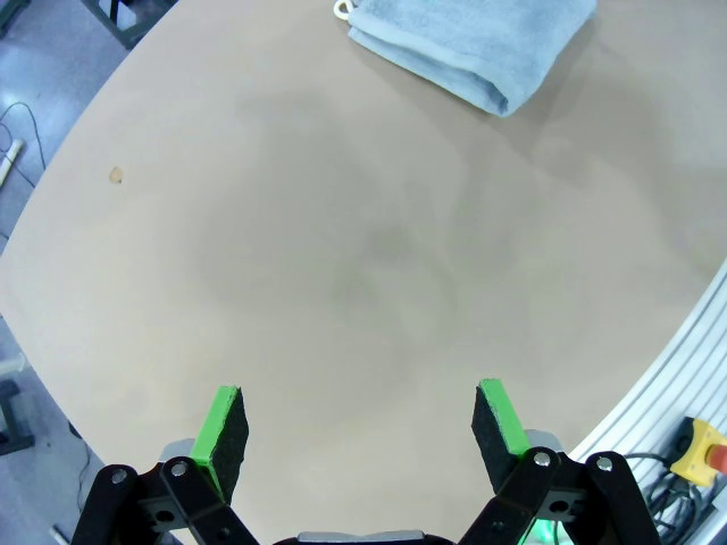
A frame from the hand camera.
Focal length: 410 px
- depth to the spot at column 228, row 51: 33.5cm
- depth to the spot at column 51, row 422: 135.8cm
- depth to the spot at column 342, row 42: 32.5cm
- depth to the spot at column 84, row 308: 36.0cm
